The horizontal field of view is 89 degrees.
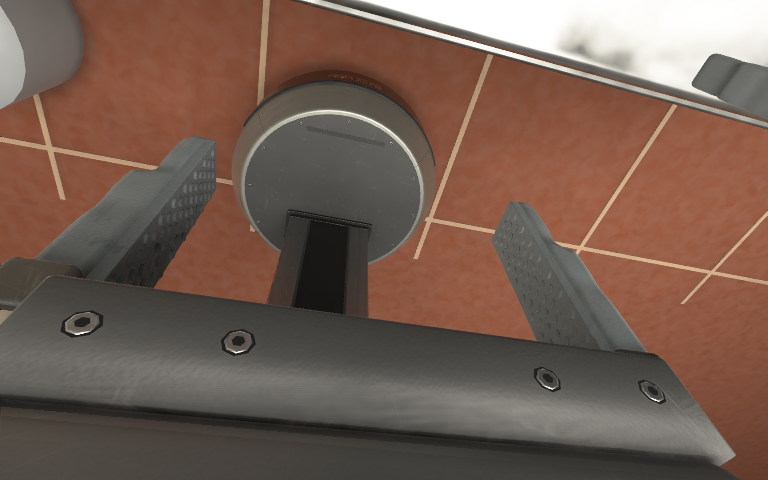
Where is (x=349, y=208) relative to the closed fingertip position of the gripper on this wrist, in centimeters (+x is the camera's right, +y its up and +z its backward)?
(-8.6, 6.7, -90.0)

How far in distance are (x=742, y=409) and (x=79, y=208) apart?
11.019 feet

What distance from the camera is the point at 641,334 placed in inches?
71.06

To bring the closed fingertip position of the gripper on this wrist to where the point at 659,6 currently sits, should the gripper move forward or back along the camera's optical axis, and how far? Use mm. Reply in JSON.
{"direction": "forward", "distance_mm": 115}

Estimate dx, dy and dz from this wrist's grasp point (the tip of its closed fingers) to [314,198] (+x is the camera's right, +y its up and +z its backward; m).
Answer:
(-0.176, 0.091, -0.878)

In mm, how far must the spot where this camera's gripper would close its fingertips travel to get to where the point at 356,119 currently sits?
807

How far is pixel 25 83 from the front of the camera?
87.7 cm

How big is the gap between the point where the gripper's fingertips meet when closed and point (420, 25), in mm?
179

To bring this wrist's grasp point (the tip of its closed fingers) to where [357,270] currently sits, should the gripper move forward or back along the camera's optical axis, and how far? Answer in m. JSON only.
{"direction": "forward", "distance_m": 0.775}

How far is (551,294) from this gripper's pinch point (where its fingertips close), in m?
0.074

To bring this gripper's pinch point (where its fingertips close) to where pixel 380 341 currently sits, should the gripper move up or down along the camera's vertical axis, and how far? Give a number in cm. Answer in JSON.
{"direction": "down", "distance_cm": 3.4}

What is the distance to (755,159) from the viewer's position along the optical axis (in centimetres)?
130.2

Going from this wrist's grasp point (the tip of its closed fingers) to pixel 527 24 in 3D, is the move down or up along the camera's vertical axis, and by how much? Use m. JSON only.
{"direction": "up", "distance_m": 0.130}

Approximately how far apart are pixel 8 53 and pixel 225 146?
496mm

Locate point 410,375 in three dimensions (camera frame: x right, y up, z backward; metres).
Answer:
(0.004, -0.021, -0.060)

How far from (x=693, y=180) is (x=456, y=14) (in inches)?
58.03

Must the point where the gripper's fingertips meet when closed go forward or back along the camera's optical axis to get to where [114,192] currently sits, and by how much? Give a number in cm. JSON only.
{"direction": "back", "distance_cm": 5.3}

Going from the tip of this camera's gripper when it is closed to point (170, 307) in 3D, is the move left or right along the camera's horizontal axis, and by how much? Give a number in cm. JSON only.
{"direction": "left", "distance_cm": 2.6}

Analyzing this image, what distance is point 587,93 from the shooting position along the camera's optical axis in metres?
1.152

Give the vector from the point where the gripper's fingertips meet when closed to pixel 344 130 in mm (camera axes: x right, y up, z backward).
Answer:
(-87, 241, -775)
